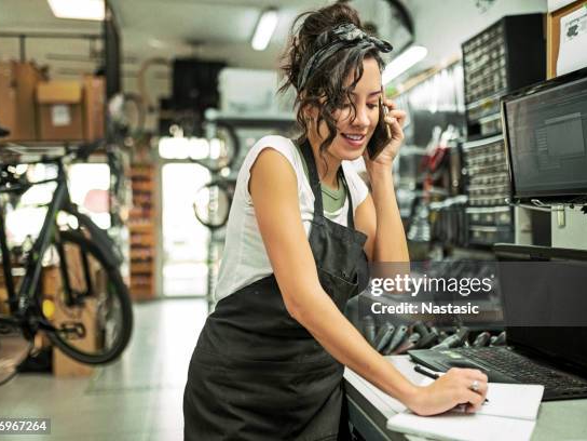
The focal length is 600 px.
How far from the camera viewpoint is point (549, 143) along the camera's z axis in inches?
54.7

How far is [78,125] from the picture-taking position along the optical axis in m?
4.14

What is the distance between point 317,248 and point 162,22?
6.70 m

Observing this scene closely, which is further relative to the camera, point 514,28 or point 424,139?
point 424,139

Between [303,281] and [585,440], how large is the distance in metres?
0.49

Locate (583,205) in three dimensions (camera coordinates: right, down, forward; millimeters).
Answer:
(677, -34, 1385)

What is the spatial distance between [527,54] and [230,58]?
6428 mm

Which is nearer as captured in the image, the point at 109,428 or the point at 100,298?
the point at 109,428

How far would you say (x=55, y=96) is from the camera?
13.1ft

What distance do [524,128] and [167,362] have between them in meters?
4.06

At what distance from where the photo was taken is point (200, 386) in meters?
1.21

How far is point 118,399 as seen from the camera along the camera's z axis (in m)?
3.75

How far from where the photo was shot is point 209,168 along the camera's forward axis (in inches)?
227

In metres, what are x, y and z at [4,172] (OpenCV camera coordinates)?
(-1.40, -0.23, 2.89)

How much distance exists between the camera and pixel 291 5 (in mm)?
6610

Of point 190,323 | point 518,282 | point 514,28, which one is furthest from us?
point 190,323

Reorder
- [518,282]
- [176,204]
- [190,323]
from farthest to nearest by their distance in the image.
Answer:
[176,204]
[190,323]
[518,282]

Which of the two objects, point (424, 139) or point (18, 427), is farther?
point (424, 139)

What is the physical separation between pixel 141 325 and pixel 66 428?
4.09 metres

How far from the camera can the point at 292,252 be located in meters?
1.00

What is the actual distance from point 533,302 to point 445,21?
11.5ft

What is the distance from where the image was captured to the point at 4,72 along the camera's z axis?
369 centimetres

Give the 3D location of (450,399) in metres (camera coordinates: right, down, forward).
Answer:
(0.24, 0.28, 0.92)
